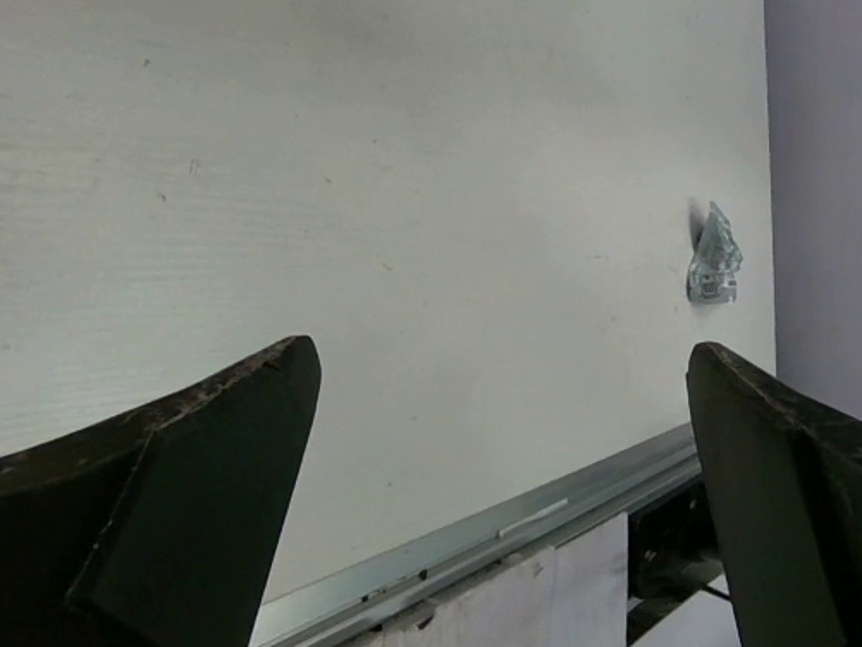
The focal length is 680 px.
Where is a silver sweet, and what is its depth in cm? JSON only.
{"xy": [713, 253], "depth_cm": 62.7}
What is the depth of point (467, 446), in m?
0.414
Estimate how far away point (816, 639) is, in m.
0.083
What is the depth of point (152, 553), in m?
0.086
